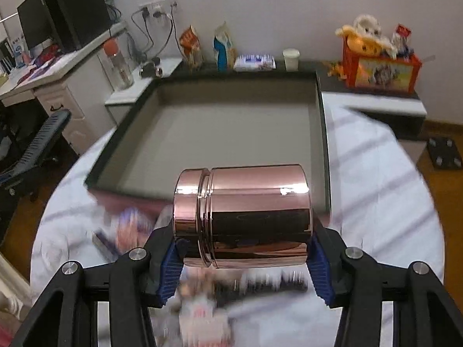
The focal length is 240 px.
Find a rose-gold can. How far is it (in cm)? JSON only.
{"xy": [234, 217], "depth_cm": 8.7}
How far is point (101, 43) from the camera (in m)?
0.962
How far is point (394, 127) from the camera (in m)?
0.862
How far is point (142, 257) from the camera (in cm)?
7.4
